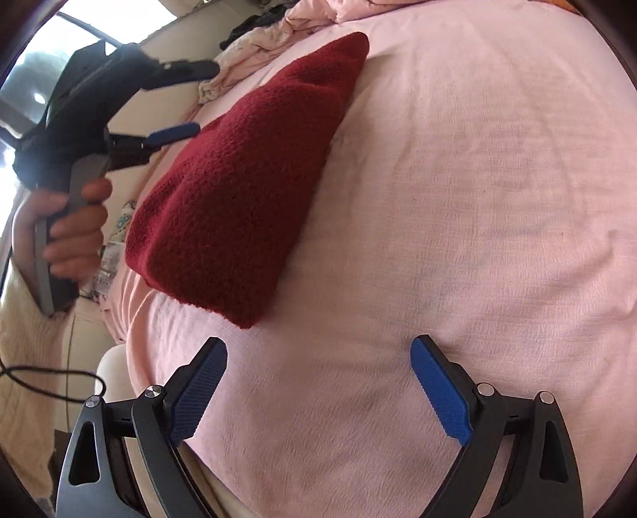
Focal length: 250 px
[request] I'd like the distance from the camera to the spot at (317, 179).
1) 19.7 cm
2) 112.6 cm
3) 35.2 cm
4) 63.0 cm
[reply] 1
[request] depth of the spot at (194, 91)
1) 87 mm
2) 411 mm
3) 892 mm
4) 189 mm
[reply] 3
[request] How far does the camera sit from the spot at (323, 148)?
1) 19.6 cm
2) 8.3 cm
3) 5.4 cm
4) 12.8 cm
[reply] 1
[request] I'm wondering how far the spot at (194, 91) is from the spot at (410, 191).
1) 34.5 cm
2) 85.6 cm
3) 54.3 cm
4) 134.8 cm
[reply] 4
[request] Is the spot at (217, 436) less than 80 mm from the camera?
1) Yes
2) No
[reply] 2
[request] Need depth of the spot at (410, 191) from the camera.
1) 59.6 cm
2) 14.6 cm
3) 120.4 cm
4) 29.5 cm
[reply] 2
